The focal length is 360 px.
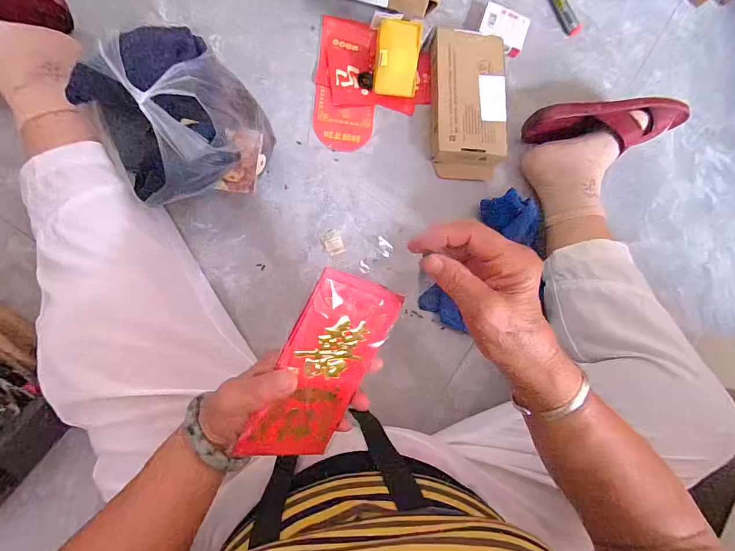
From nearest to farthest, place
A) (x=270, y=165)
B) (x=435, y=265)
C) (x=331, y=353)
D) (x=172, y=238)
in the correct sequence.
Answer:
(x=435, y=265)
(x=331, y=353)
(x=172, y=238)
(x=270, y=165)

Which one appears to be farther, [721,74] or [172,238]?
[721,74]

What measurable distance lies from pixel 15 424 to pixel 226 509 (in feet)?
1.023

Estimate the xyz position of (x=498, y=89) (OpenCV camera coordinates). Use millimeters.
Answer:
(201, -285, 553)

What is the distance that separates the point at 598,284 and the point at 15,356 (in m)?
0.689

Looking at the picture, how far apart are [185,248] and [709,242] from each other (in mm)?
862

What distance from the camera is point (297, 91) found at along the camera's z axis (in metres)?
0.551

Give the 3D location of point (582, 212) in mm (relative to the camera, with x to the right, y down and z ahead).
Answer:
(313, -92, 523)

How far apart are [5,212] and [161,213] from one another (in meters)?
0.219

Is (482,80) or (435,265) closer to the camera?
(435,265)

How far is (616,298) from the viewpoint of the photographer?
1.464 ft

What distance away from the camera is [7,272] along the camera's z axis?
482 mm

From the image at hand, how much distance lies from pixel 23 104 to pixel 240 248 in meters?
0.300

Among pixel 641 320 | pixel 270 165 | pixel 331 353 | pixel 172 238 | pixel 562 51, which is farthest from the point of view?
pixel 562 51

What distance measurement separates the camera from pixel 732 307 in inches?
24.92

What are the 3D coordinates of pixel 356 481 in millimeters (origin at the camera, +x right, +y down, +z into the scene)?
(-10, 182, 319)

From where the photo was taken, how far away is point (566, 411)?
10.70 inches

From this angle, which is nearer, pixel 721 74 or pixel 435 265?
pixel 435 265

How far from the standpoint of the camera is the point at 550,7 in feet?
1.974

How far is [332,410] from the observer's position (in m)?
0.327

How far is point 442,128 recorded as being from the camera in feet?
1.778

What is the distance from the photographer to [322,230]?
542 mm

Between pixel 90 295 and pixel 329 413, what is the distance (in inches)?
11.04
